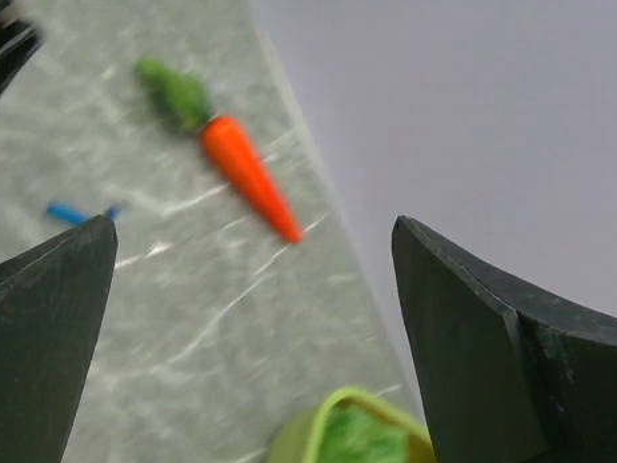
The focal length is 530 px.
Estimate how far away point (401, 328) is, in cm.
70.3
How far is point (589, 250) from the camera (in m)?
0.557
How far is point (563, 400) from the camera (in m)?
0.061
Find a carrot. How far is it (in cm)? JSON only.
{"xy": [225, 142], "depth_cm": 55.2}
